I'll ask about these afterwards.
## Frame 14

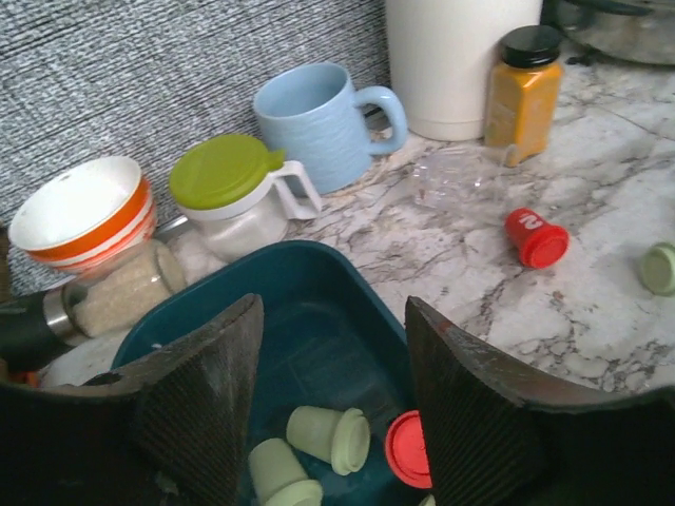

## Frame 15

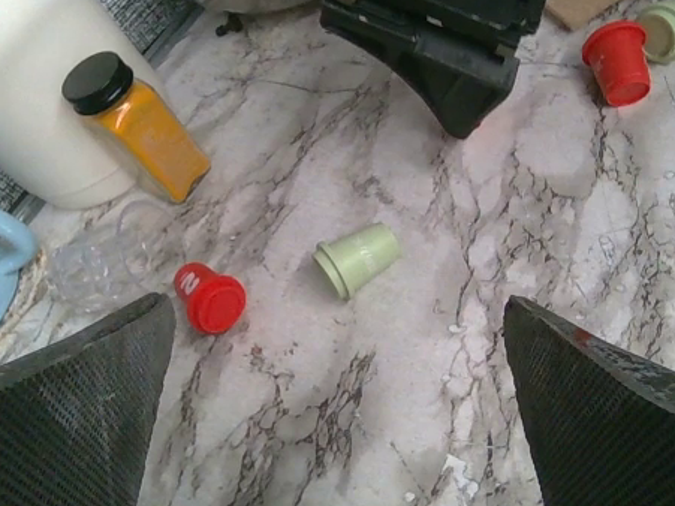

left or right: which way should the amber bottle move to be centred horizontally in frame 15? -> Right
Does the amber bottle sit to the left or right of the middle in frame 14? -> Right
